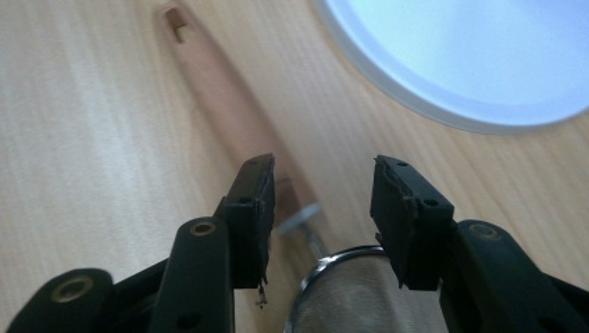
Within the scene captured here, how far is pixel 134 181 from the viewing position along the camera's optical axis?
5.21 inches

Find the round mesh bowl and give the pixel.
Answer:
(354, 292)

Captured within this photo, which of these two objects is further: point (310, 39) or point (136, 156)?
point (310, 39)

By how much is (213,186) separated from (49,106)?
8.1cm

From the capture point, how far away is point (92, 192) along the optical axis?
0.422ft

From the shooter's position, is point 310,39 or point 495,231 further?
point 310,39

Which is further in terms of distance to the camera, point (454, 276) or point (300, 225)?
point (300, 225)

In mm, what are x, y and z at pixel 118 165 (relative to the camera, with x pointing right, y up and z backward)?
(-77, 1, -133)

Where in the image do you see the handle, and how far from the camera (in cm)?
[222,89], 14.8 cm

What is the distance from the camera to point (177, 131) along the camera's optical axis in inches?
5.52

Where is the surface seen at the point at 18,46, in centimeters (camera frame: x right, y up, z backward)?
(-12.6, 5.6, -13.8)

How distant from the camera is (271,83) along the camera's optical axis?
0.502 ft

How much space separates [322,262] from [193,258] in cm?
8.5

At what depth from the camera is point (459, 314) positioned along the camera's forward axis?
6.6cm

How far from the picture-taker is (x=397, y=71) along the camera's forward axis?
0.15m

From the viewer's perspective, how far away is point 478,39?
166mm

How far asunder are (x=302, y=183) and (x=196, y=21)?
3.93 inches

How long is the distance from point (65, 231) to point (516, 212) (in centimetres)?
21.4

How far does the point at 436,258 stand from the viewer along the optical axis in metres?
0.08
